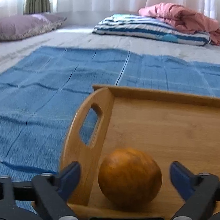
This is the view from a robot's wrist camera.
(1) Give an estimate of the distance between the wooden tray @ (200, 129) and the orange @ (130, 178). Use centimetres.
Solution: 17.6 cm
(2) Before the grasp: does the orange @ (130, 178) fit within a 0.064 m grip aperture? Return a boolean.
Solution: true
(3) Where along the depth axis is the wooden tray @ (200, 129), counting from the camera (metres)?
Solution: 0.278 m
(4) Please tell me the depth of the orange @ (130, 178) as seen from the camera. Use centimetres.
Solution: 14.0 cm
